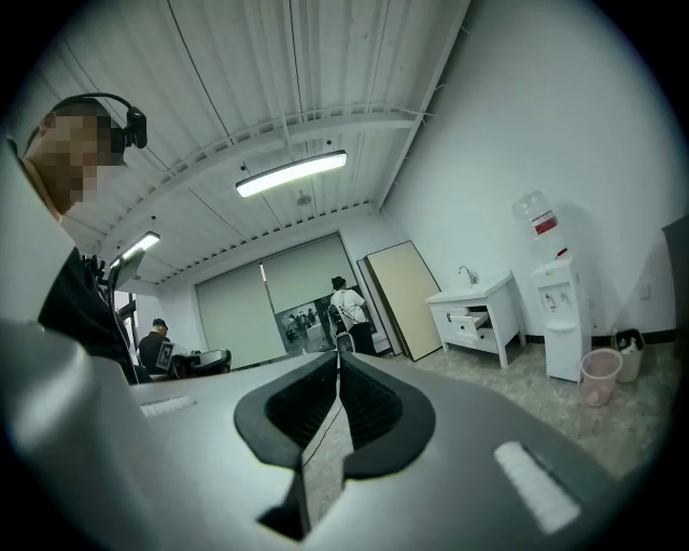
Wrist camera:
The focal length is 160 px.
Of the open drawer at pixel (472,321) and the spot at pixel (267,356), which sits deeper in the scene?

The spot at pixel (267,356).

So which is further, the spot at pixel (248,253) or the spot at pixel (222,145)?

The spot at pixel (248,253).

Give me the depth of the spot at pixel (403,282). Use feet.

8.1 feet.

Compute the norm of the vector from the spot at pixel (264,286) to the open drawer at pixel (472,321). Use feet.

10.7 feet.

